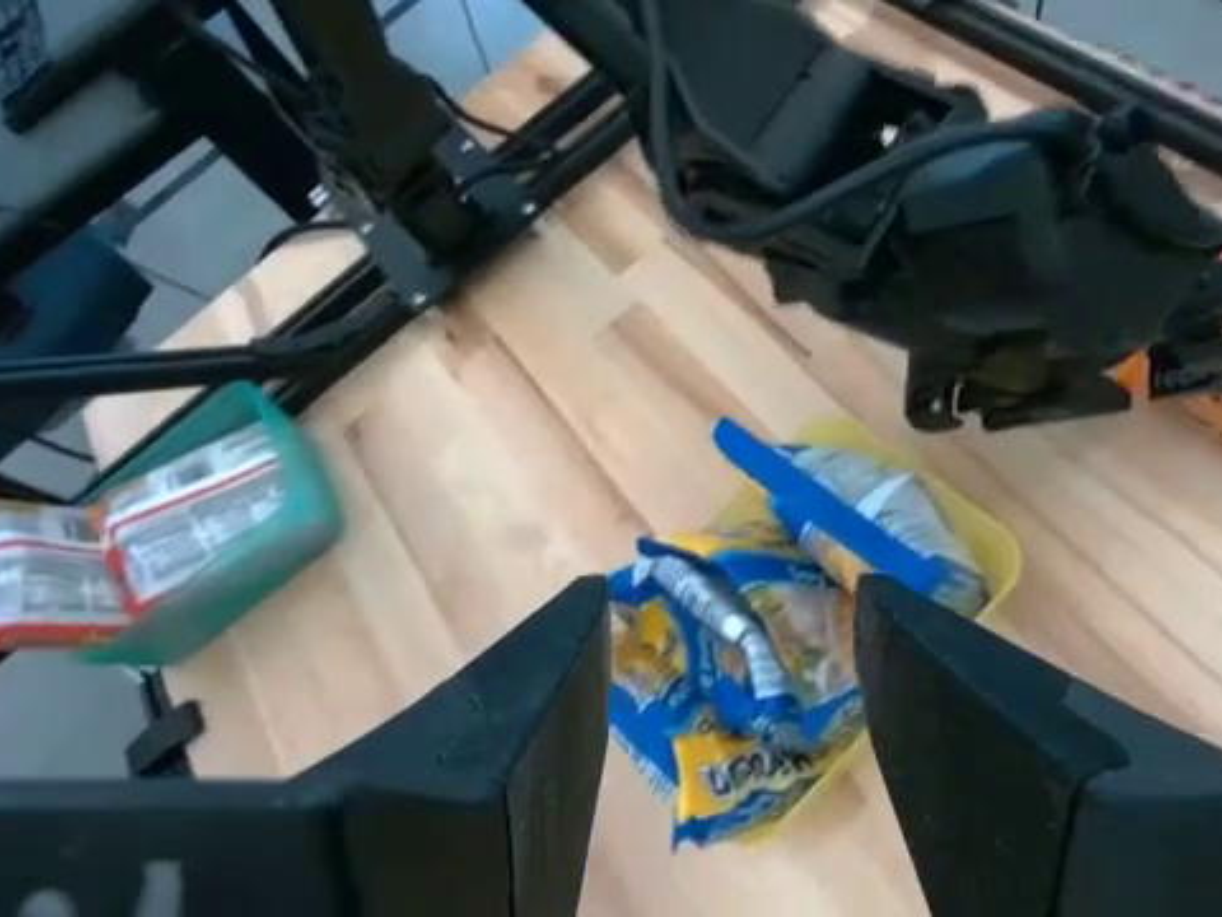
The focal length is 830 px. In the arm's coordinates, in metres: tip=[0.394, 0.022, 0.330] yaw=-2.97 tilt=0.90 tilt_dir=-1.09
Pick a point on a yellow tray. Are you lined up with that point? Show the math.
Yellow tray: at (983, 533)
Going straight down, the gripper lands at: (933, 815)
Offset right in the picture ≈ 0.043 m
Offset up in the picture ≈ 0.112 m
Picture right, in the arm's axes = (cos(yaw), sin(yaw)) = (cos(-2.97), sin(-2.97)) = (-0.985, -0.171)
Picture up, in the arm's axes = (-sin(yaw), cos(yaw)) = (0.171, -0.985)
Move = offset right × picture right + offset up × picture up = 0.043 × (-0.985, -0.171) + 0.112 × (0.171, -0.985) = (-0.023, -0.118) m
Goal = tip + move = (0.394, 0.022) + (-0.023, -0.118) = (0.371, -0.096) m
Length of the move = √((-0.023)² + (-0.118)²) = 0.120 m
Lined up (within 0.02 m)? 0.120 ≥ 0.02, so no
